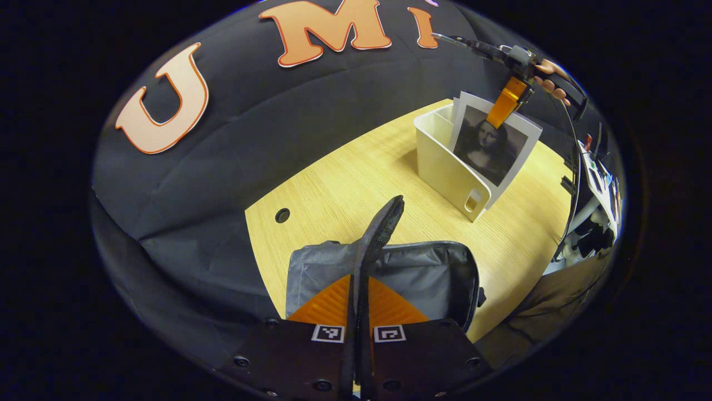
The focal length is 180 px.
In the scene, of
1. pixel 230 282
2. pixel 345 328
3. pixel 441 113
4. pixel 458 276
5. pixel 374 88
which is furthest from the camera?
pixel 230 282

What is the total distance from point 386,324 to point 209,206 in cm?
68.1

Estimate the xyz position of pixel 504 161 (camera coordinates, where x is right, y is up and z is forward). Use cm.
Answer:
(28.7, 9.6, 24.2)

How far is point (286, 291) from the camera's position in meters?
0.373

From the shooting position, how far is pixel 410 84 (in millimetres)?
540

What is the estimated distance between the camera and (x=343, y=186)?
55.0cm

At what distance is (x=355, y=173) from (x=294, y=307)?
0.475m

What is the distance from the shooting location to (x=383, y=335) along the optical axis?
0.198ft

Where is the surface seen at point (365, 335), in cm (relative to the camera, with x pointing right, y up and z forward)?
(0.5, -7.2, 6.5)

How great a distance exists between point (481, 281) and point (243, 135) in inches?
29.51

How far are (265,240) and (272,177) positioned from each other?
25.3cm

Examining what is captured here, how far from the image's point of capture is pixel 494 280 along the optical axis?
0.942 ft

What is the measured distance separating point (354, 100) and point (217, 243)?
0.827 metres

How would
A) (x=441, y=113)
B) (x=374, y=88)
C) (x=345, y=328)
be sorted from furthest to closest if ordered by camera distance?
(x=374, y=88) > (x=441, y=113) > (x=345, y=328)

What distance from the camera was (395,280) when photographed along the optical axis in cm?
34.6

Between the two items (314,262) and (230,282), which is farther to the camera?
(230,282)

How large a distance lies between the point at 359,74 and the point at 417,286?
2.264ft

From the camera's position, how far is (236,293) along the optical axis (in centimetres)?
64.7

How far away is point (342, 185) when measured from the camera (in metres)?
0.552

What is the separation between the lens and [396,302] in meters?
0.096

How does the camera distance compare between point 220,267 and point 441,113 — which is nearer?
point 441,113

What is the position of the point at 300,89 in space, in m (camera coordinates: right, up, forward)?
(-0.152, 0.369, 0.383)

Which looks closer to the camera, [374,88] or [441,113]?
[441,113]
